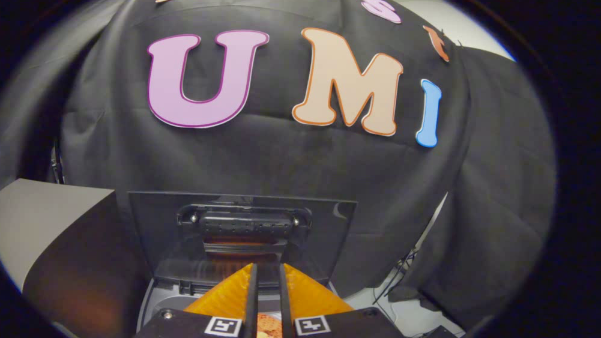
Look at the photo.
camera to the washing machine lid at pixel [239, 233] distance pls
Its depth is about 24.8 cm.
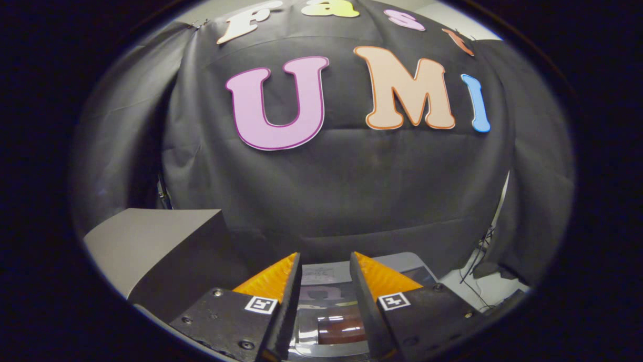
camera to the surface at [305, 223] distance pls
Its depth is about 48.8 cm.
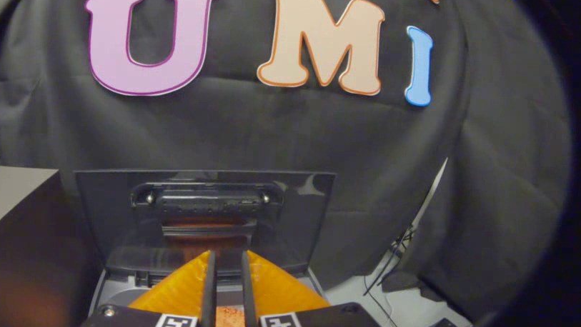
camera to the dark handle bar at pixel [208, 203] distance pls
Its depth is about 26.2 cm.
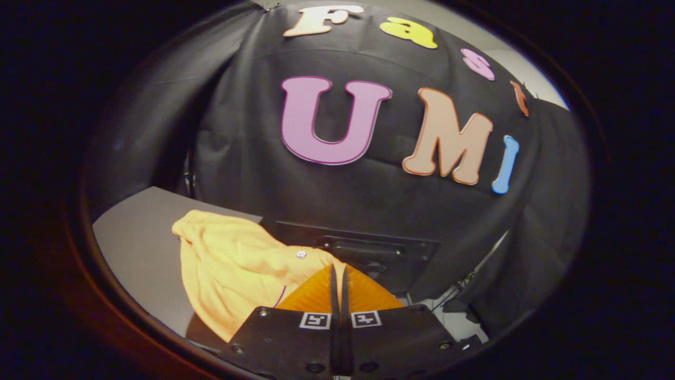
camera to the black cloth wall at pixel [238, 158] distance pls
Its depth is about 48.7 cm.
